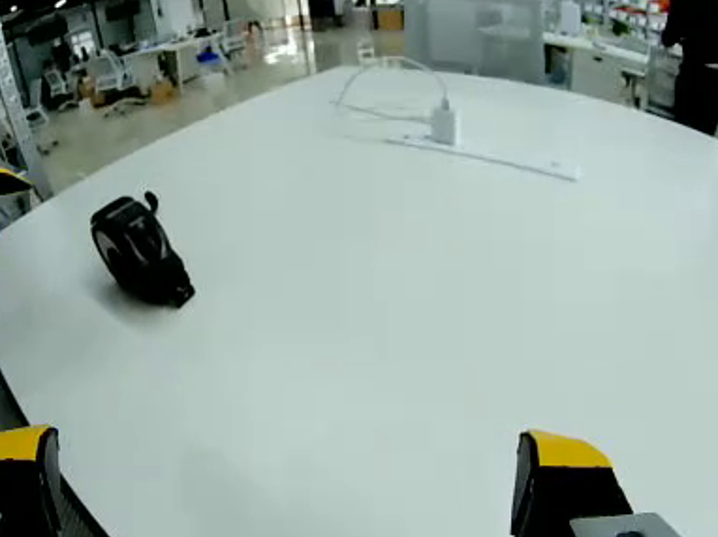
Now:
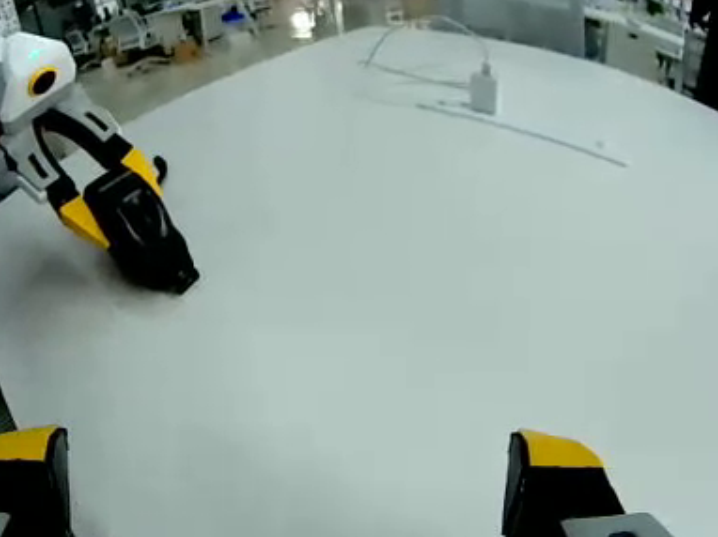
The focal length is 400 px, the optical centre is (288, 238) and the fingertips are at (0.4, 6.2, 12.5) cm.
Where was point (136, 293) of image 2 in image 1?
[137, 308]
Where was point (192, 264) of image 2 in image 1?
[189, 282]
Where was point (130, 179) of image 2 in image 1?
[134, 207]
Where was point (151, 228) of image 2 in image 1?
[153, 249]
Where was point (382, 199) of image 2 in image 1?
[355, 224]
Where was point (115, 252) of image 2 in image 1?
[116, 271]
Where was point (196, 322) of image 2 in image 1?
[194, 337]
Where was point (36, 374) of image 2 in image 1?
[49, 381]
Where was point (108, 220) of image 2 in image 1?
[115, 242]
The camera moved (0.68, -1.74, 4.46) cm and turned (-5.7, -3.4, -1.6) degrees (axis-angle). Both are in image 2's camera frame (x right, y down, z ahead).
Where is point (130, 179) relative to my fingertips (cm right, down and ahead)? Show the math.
Match in image 1: (134, 207)
Lens distortion: small
Corrected for the turn = (134, 207) rotated by (5.7, 3.4, 1.6) degrees = (160, 164)
Shift in x = 160 − 130 = 30 px
Pixels from centre = 160 − 288 = -128 px
Depth = (focal length × move right − pixels from centre × move ahead) ÷ shift = (400 × 0.68 − (-128) × 4.46) ÷ 30 = (272 − (-570.88)) ÷ 30 = 842.88 ÷ 30 = 28.1 cm
Right of the camera ≈ -11.8 cm
Down from the camera ≈ -4.5 cm
Offset = (right, down, depth) − fingertips = (-11.8, -4.5, 28.1) − (0.4, 6.2, 12.5) = (-12.2, -10.7, 15.6) cm
If I closed now, would that point be between the fingertips? no
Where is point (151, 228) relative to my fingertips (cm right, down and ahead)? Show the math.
Match in image 1: (153, 249)
Lens distortion: small
Corrected for the turn = (153, 249) rotated by (5.7, 3.4, 1.6) degrees = (179, 206)
Shift in x = 179 − 151 = 28 px
Pixels from centre = 179 − 288 = -109 px
Depth = (focal length × move right − pixels from centre × move ahead) ÷ shift = (400 × 0.68 − (-109) × 4.46) ÷ 28 = (272 − (-486.14)) ÷ 28 = 758.14 ÷ 28 = 27.1 cm
Right of the camera ≈ -9.7 cm
Down from the camera ≈ -0.7 cm
Offset = (right, down, depth) − fingertips = (-9.7, -0.7, 27.1) − (0.4, 6.2, 12.5) = (-10.1, -6.9, 14.6) cm
If I closed now, would that point be between the fingertips? no
